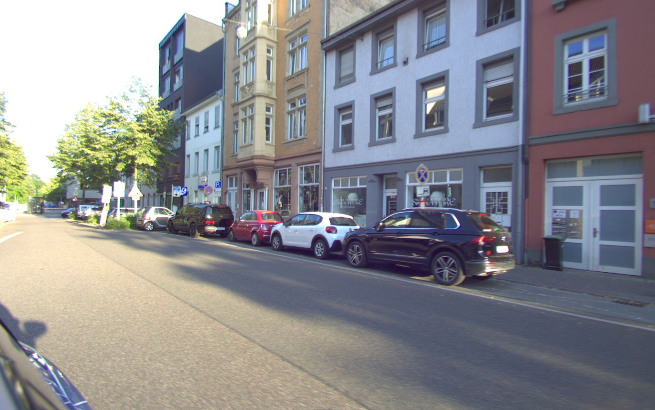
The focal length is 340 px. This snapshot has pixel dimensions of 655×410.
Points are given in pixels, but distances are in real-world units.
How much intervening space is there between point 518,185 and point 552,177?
89cm

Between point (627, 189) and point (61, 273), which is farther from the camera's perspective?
point (627, 189)

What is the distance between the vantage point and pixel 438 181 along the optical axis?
12.6 meters

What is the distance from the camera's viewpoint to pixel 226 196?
26.2 meters

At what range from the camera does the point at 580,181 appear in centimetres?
947

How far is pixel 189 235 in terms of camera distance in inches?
671

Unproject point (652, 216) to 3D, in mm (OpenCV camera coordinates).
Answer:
(7941, 299, 8180)

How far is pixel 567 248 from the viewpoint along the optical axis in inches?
384

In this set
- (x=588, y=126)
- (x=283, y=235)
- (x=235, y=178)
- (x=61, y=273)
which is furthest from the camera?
(x=235, y=178)

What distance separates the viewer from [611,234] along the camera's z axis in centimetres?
901

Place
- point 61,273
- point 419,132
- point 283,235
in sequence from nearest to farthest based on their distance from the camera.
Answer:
point 61,273 < point 283,235 < point 419,132

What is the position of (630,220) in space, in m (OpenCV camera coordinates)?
(7.91, 0.42, 8.72)

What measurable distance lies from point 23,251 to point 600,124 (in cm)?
1770

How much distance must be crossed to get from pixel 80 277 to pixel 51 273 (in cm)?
112

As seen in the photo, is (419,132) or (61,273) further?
(419,132)

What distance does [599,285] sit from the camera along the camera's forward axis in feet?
26.5

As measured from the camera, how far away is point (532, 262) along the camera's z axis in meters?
10.0

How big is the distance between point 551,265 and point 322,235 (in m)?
6.53

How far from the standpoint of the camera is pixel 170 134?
84.7ft

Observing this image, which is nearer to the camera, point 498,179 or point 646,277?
point 646,277

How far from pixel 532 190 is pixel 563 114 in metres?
2.19

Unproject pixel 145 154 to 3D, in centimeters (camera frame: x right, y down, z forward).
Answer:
(-1317, -358, 2534)

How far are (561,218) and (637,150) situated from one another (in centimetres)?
238
